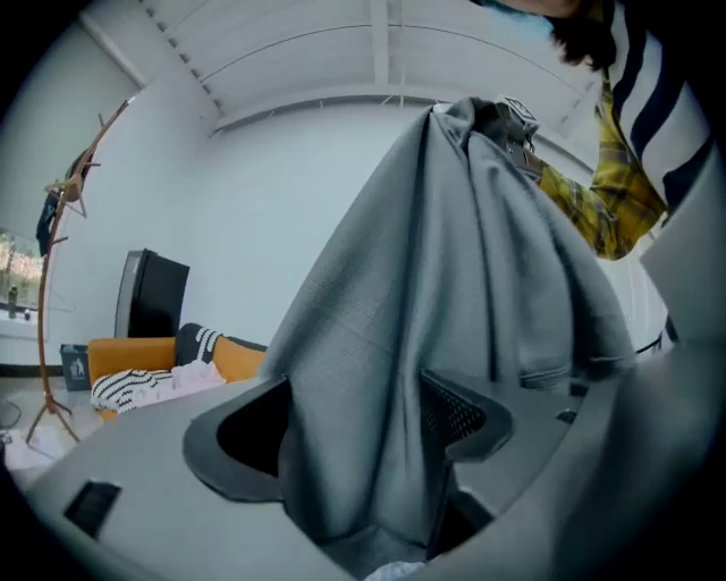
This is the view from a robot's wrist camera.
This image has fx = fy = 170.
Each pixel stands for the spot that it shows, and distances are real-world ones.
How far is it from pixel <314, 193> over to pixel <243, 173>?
30.2in.
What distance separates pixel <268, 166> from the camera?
40.6in.
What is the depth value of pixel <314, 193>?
36.7in.
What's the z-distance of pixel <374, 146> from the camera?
37.7in.
